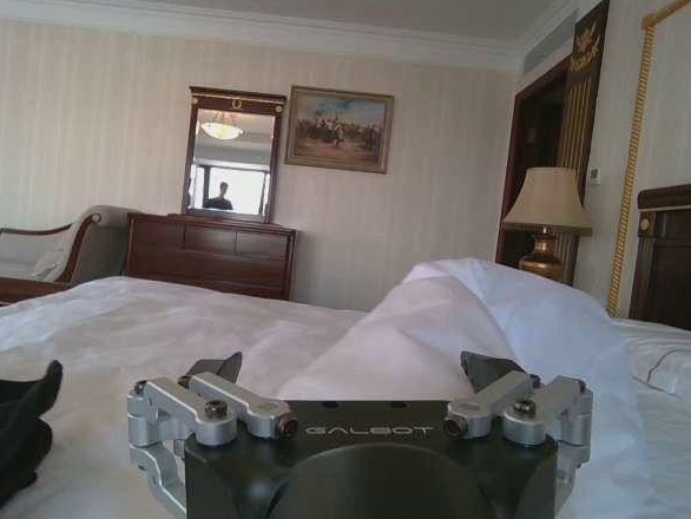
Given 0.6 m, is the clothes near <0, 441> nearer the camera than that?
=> yep
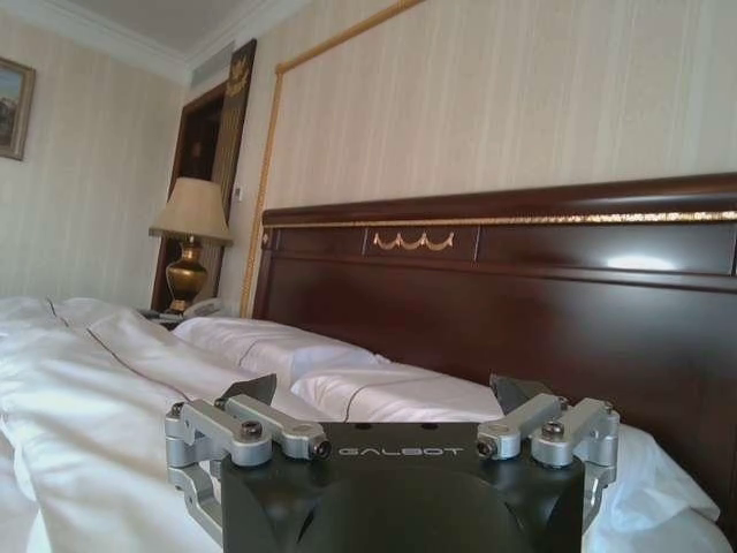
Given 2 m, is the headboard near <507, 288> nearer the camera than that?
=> yep
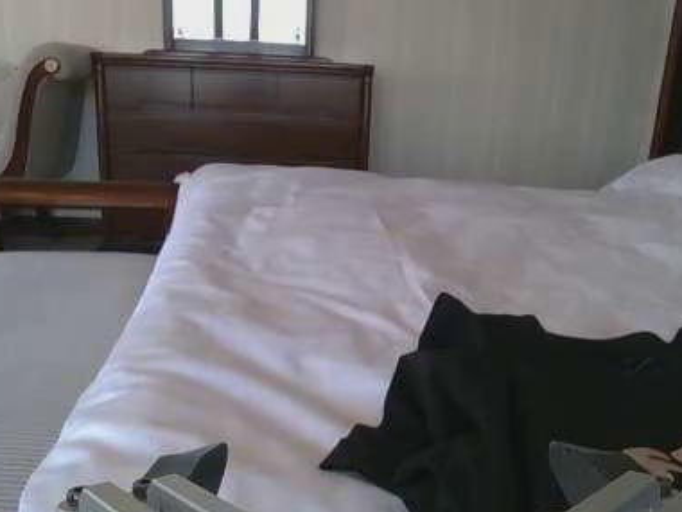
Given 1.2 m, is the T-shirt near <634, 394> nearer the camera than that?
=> yep
